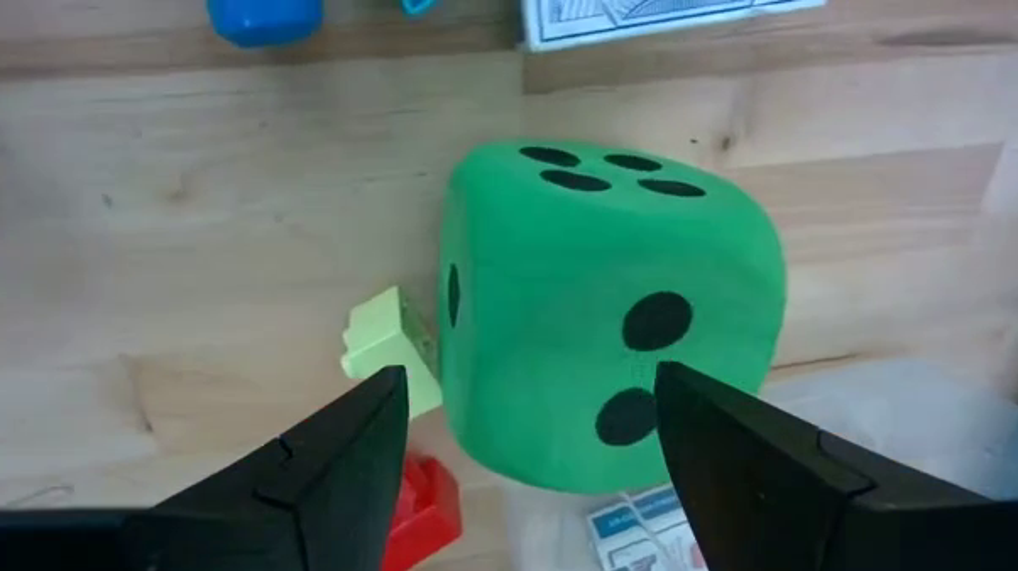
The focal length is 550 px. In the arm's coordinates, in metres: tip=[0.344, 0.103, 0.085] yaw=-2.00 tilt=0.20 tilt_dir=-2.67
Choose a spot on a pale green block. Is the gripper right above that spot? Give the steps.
Pale green block: at (386, 337)
Where the gripper would land: (528, 352)
Gap right in the image ≈ -0.033 m
Gap up in the image ≈ -0.021 m, after correcting for the viewing angle (in raw pixels, the point is above the landing spot)
Image right, in the arm's axes = (cos(yaw), sin(yaw)) = (cos(-2.00), sin(-2.00)) = (-0.416, -0.909)
Image up, in the arm's axes = (-sin(yaw), cos(yaw)) = (0.909, -0.416)
Move = gap right * image right + gap up * image up = -0.033 * (-0.416, -0.909) + (-0.021) * (0.909, -0.416) = (-0.005, 0.039) m
New position = tip + move = (0.344, 0.103) + (-0.005, 0.039) = (0.339, 0.142) m
Length of the move = sqrt((-0.005)^2 + 0.039^2) = 0.039 m
Lined up (within 0.02 m)? 0.039 >= 0.02, so no
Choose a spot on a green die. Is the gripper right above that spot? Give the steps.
Green die: at (612, 254)
Where the gripper would land: (528, 352)
Gap right in the image ≈ 0.018 m
Gap up in the image ≈ 0.021 m
Image right, in the arm's axes = (cos(yaw), sin(yaw)) = (cos(-2.00), sin(-2.00)) = (-0.416, -0.909)
Image up, in the arm's axes = (-sin(yaw), cos(yaw)) = (0.909, -0.416)
Move = gap right * image right + gap up * image up = 0.018 * (-0.416, -0.909) + 0.021 * (0.909, -0.416) = (0.012, -0.025) m
New position = tip + move = (0.344, 0.103) + (0.012, -0.025) = (0.356, 0.078) m
Length of the move = sqrt(0.012^2 + (-0.025)^2) = 0.028 m
Lined up (within 0.02 m)? 0.028 >= 0.02, so no
